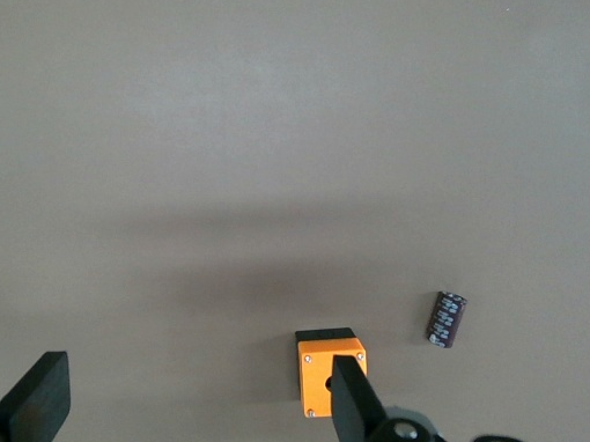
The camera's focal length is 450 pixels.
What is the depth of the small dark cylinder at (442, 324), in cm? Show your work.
True span ≈ 6.7 cm
Endpoints: (435, 345), (453, 293)
Apparent span = √((453 - 435)² + (345 - 293)²) = 55 px
Depth = focal length · true span / apparent span = 450 · 6.7 / 55 = 54.8 cm
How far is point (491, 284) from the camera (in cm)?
54.6
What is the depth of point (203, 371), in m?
0.567
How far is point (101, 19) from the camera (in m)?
0.513
